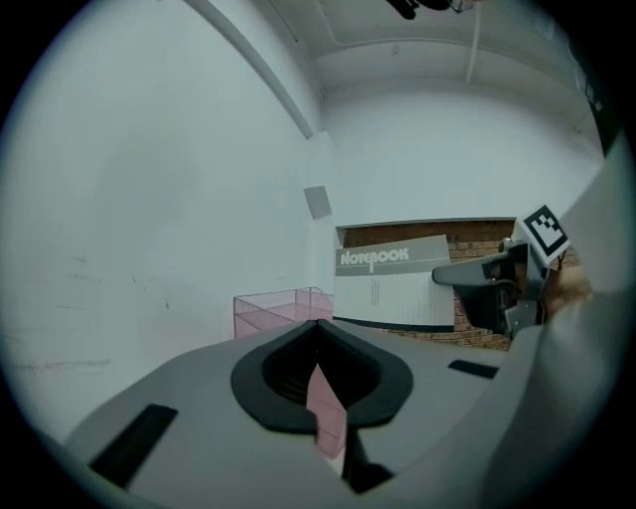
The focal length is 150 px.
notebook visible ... True
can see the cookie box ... False
